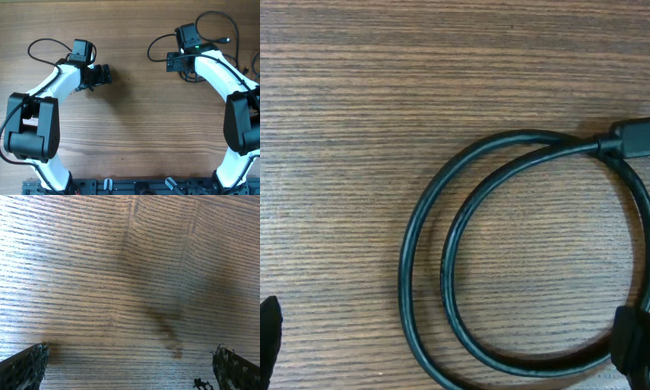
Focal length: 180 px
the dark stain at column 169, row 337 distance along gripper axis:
2.0 centimetres.
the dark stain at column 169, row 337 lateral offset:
2.5 centimetres to the right.
